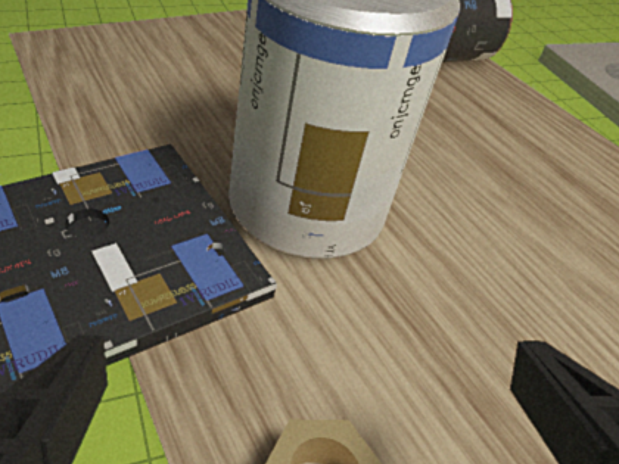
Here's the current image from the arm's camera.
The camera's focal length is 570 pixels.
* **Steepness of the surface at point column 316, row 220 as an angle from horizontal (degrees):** 90
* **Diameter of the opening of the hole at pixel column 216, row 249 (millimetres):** 8
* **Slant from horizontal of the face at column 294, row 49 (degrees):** 90
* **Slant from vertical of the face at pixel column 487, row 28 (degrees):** 14
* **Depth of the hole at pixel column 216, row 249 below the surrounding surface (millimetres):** 3
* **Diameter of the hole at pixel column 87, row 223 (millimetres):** 18
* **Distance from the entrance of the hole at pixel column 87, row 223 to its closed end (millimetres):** 5
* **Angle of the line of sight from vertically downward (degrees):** 47
